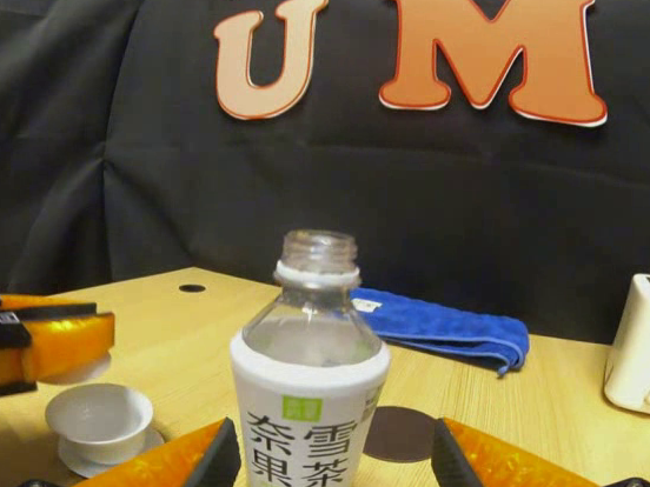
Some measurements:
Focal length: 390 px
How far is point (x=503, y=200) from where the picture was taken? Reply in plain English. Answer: The distance between the camera and point (x=503, y=200) comes out to 50.8 cm.
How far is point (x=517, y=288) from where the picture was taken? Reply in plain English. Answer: The distance between the camera and point (x=517, y=288) comes out to 52.3 cm.
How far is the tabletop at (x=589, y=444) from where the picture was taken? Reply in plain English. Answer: The distance between the camera and the tabletop at (x=589, y=444) comes out to 25.3 cm.
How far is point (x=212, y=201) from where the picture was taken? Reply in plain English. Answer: The distance between the camera and point (x=212, y=201) comes out to 77.6 cm.
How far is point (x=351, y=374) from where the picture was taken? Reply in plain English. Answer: The distance between the camera and point (x=351, y=374) comes out to 12.8 cm.
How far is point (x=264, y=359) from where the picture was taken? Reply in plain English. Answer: The distance between the camera and point (x=264, y=359) comes out to 12.9 cm.
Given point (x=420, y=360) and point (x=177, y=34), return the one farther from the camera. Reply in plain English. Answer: Of the pair point (x=420, y=360) and point (x=177, y=34), the one farther out is point (x=177, y=34).
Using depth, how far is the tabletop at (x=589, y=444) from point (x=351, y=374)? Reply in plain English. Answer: The distance from the tabletop at (x=589, y=444) to point (x=351, y=374) is 32.7 cm.
